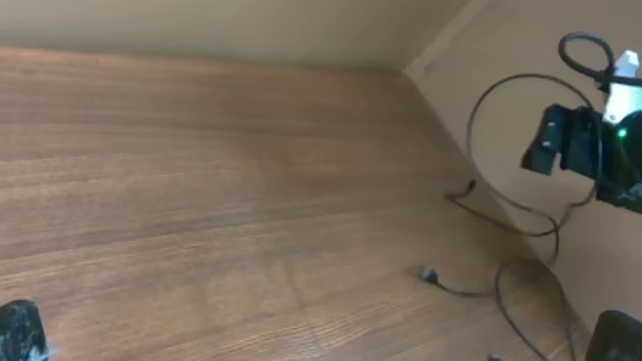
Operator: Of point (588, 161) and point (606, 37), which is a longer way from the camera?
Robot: point (606, 37)
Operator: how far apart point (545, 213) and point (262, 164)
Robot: approximately 48.5 centimeters
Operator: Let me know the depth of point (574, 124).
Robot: approximately 52.3 centimeters
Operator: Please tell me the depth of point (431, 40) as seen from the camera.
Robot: approximately 98.9 centimeters
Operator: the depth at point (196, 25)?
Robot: approximately 68.7 centimeters
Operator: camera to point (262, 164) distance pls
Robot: approximately 66.9 centimeters
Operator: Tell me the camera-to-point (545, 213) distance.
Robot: approximately 89.6 centimeters
